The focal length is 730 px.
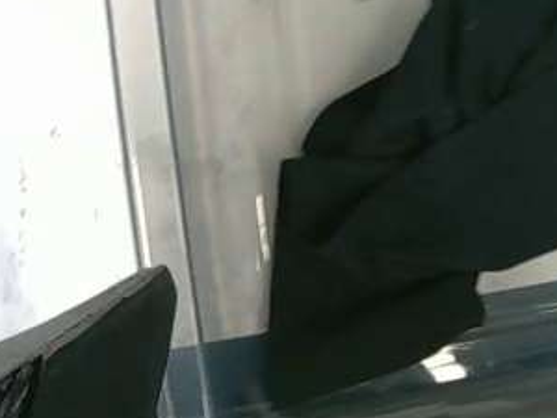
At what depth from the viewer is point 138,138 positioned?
0.31 meters

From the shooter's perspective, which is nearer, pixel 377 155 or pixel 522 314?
pixel 377 155

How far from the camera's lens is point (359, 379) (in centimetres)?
30.6

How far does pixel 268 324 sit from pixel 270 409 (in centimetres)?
3.7

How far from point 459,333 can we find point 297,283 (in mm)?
70

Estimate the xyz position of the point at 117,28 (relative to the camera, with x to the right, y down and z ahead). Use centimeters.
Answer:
(-6.4, -7.3, 30.5)

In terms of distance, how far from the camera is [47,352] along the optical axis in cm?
10.4

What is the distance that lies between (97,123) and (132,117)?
0.045ft

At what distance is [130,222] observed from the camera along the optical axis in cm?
30.6

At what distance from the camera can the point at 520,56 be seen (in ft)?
0.96

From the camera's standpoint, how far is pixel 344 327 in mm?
295

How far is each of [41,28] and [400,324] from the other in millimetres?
186

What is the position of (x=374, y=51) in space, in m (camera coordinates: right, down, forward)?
(0.042, -0.069, 0.315)

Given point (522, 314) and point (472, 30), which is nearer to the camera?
point (472, 30)

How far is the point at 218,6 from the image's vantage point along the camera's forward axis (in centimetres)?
30.9

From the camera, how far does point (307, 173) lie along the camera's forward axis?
0.29m

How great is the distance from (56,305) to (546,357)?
0.702ft

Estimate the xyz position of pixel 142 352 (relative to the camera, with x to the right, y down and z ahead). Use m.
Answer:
(-0.024, 0.026, 0.137)

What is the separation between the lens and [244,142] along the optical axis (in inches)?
12.21

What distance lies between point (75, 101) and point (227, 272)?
92 mm
